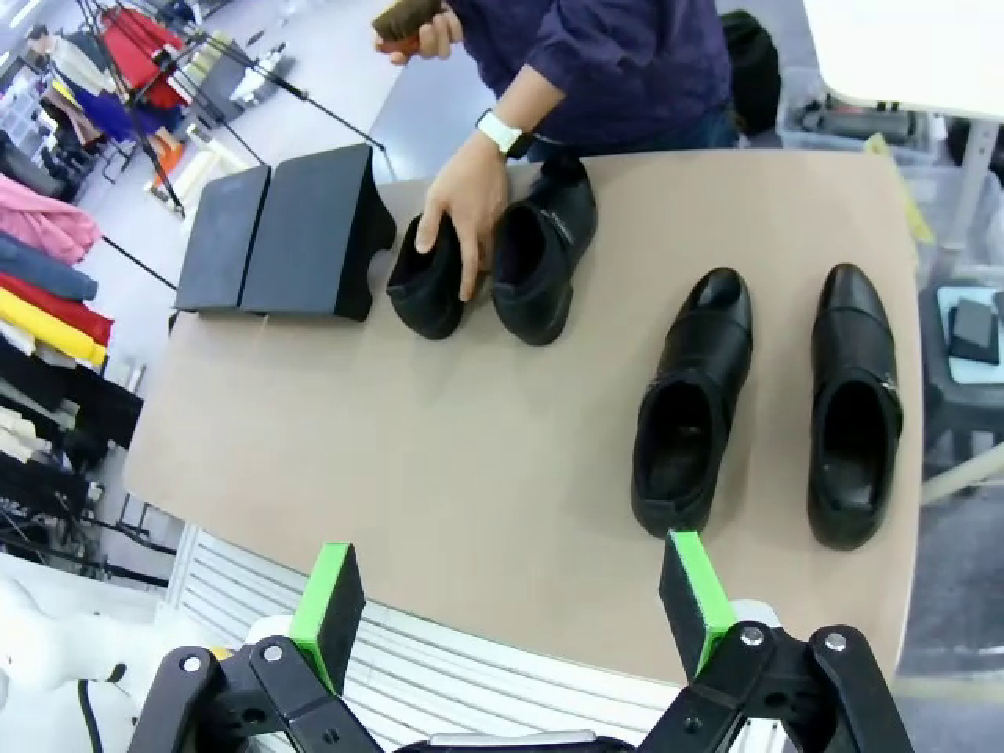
**Working up from the photo's lower edge, would the shoe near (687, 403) be met later than the black loafer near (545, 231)?**
no

**Rejecting the object shown higher in the frame, which of the black loafer or the shoe would be chosen?**
the shoe

